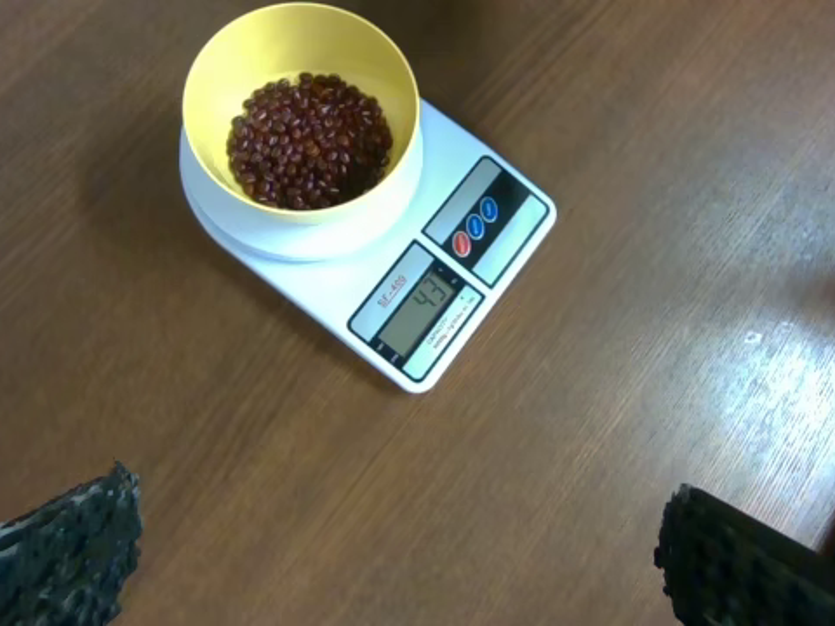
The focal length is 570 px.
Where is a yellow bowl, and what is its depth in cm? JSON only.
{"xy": [287, 40], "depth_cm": 31.5}
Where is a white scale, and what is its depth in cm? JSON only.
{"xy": [399, 284], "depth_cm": 33.6}
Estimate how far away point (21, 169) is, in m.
0.357
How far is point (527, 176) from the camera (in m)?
0.382
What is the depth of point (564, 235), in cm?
37.4
